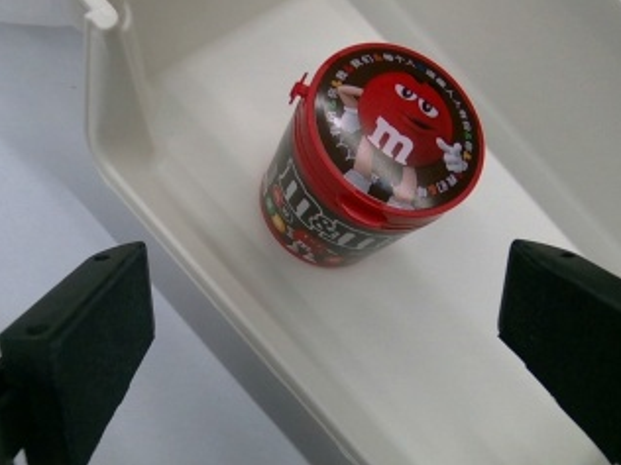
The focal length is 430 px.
What distance is the white tray from the camera at in millimeters? -> Roughly 198mm.
Sanity check: how long is the round red candy tin really in millimeters? -> Probably 90mm.
Before I do anything, I need to know how wide the round red candy tin is. In millimeters, please. -> Somewhere near 59mm.
Find the distance between the round red candy tin and the camera. In millimeters, please. -> About 132mm.
